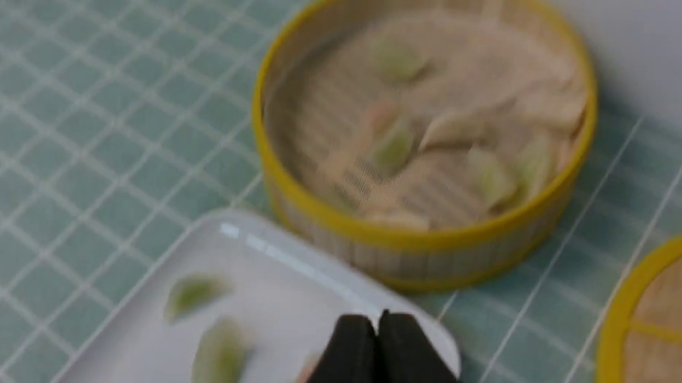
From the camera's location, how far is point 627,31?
517mm

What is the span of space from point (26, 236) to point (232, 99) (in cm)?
20.7

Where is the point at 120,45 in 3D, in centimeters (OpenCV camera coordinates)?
(-21.7, -14.4, 66.2)

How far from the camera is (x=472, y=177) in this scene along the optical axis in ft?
1.642

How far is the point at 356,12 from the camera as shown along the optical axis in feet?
1.930

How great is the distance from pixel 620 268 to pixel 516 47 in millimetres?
206

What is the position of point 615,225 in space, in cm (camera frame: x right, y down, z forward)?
(21.2, 2.6, 51.2)

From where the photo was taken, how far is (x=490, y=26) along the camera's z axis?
58.4cm

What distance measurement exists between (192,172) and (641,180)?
370 millimetres

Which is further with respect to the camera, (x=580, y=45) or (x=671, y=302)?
(x=580, y=45)

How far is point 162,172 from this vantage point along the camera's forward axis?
0.570 meters

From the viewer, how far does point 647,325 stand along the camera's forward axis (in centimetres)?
44.5

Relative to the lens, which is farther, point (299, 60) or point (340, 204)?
point (299, 60)

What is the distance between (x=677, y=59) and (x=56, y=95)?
538 mm

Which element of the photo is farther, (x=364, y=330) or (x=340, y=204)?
(x=340, y=204)

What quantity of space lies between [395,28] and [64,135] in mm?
312

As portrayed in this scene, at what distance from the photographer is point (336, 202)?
50.8 cm

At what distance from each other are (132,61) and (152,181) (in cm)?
15.0

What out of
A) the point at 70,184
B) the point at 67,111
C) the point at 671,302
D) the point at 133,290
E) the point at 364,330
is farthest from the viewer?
the point at 67,111

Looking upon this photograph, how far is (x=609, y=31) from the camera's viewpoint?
0.526 m

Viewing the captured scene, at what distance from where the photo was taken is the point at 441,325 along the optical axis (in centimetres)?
47.3

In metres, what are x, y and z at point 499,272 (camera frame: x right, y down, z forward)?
(0.117, 0.060, 0.490)

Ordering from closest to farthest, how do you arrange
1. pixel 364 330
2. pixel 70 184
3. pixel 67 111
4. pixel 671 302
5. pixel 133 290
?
pixel 364 330
pixel 671 302
pixel 133 290
pixel 70 184
pixel 67 111
